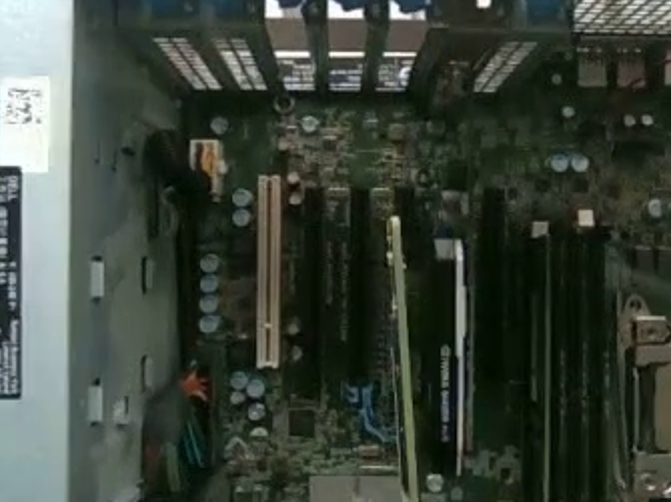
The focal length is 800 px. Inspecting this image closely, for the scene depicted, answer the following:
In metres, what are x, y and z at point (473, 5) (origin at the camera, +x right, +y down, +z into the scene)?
(0.045, -0.081, 0.259)

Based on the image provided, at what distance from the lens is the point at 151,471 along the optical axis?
0.298 m

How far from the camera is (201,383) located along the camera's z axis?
34.1 centimetres

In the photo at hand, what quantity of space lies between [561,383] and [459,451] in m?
0.090

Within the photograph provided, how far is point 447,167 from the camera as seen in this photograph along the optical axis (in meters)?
0.369

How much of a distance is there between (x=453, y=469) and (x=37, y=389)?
15.6 centimetres

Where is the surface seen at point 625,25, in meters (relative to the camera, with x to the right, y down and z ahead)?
(0.119, -0.093, 0.320)

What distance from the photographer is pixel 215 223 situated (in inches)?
14.49

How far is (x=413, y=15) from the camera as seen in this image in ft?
0.848

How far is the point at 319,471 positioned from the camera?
368mm

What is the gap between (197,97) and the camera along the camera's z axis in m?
0.367

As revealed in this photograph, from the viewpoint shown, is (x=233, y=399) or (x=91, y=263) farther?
(x=233, y=399)

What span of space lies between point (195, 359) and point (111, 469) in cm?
9.6

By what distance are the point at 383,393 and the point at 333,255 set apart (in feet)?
0.221

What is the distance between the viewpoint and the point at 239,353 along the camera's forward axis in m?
0.365

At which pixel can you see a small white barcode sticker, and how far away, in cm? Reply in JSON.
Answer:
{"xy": [25, 103], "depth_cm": 22.3}

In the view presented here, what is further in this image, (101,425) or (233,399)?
(233,399)

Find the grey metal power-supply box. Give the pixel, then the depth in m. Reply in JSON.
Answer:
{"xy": [111, 57], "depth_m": 0.260}

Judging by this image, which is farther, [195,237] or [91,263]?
[195,237]
